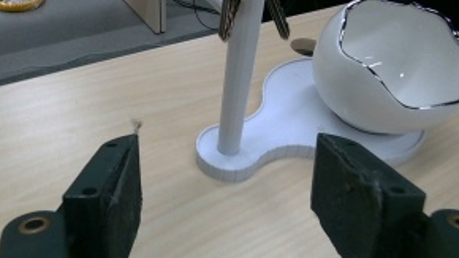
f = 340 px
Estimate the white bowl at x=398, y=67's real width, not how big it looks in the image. 12.5 cm
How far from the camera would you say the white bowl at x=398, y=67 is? 34.6 cm
